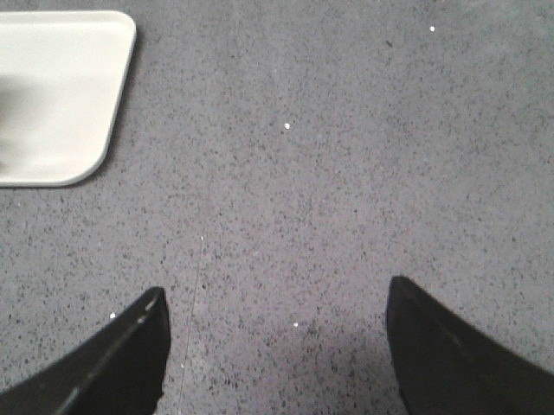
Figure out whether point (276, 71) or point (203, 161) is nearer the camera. point (203, 161)
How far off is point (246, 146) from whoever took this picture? 37.5 centimeters
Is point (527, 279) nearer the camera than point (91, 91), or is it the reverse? point (527, 279)
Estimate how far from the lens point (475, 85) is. 41.0 centimeters
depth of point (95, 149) 37.3 centimeters
